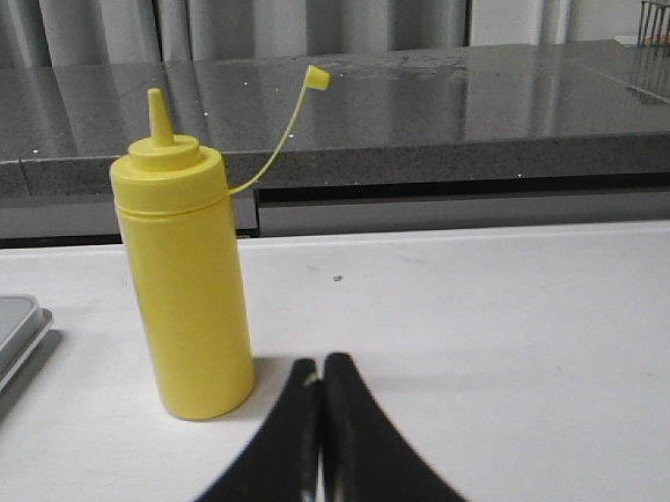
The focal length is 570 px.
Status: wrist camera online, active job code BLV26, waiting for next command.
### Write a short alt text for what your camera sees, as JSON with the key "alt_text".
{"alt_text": "A yellow squeeze bottle with a tethered cap standing on a white surface in front of a dark stone countertop"}

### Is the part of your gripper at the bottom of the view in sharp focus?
No, the dark gripper at the bottom looks blurry.

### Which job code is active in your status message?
BLV26

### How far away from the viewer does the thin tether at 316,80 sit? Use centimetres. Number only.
29

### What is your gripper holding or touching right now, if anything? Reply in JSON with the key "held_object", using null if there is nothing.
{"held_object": null}

